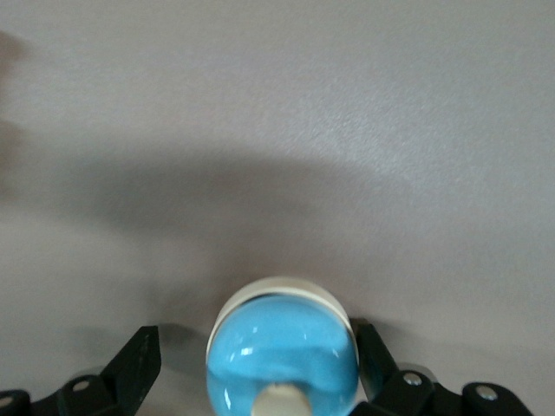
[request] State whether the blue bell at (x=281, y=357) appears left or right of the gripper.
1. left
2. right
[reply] 2.
